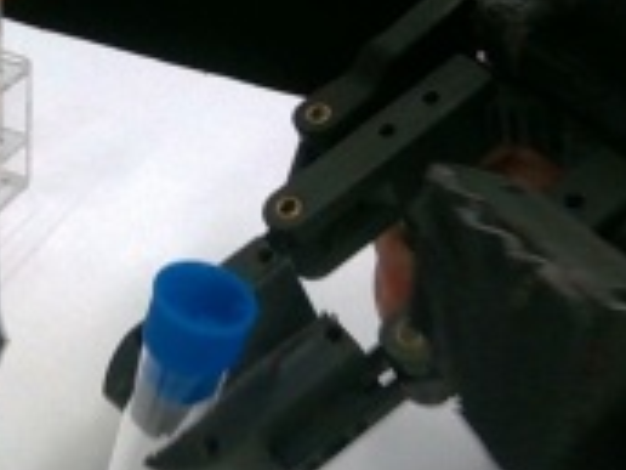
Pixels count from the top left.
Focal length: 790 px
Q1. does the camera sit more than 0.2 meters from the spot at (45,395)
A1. yes

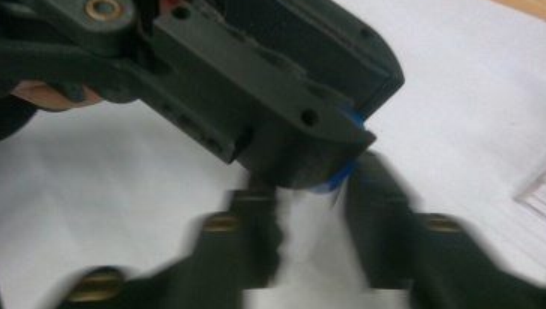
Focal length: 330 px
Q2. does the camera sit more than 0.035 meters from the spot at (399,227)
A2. yes

